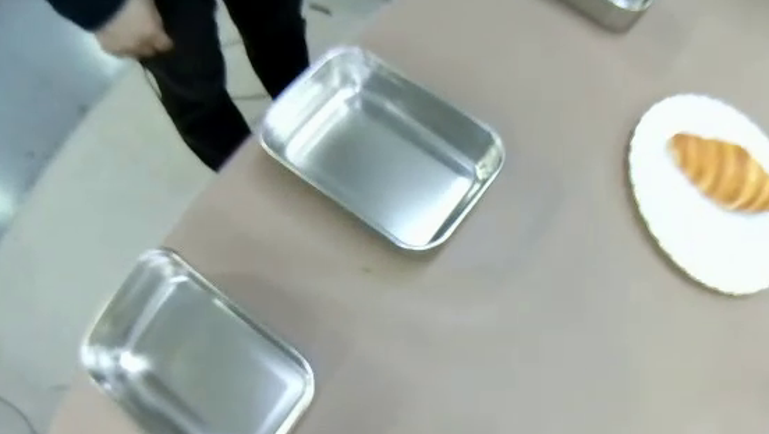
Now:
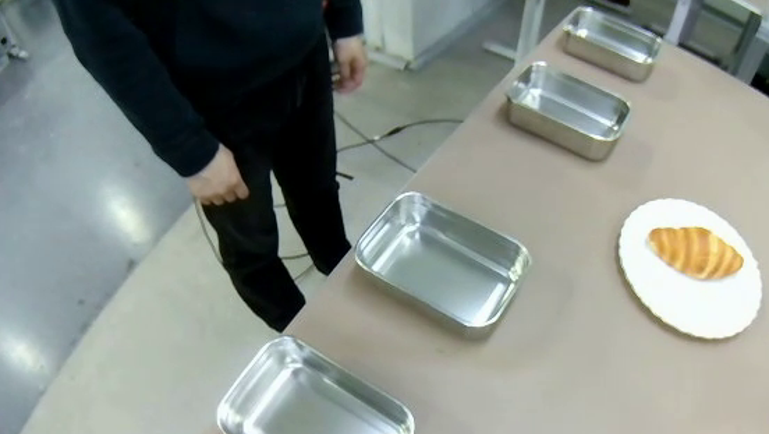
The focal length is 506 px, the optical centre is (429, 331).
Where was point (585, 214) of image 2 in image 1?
[592, 96]
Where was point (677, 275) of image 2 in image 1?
[700, 200]
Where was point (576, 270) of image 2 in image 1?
[568, 171]
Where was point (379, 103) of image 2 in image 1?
out of view
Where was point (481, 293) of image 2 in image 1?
[433, 193]
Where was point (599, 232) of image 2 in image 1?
[607, 124]
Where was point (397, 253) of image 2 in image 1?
[327, 126]
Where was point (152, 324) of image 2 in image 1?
[99, 175]
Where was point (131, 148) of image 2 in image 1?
out of view
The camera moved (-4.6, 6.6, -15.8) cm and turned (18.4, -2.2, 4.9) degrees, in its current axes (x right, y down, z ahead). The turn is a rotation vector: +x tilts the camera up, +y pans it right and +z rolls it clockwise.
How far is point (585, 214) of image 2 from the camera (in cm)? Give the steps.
In image 1: (592, 96)
Lens distortion: too large to triangulate
Estimated depth ~ 67.1 cm
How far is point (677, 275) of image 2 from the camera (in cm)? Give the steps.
In image 1: (700, 200)
Lens distortion: too large to triangulate
Estimated depth ~ 62.2 cm
